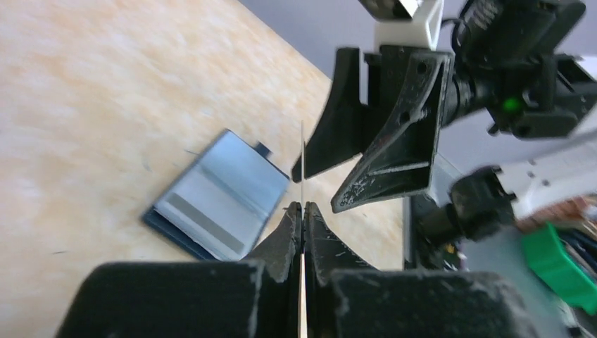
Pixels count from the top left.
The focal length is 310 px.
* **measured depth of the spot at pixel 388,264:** 435 mm
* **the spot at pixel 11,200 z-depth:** 217 mm
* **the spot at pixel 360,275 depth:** 33 mm
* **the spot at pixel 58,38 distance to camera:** 306 mm
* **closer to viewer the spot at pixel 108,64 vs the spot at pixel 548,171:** the spot at pixel 108,64
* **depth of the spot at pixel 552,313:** 678 mm
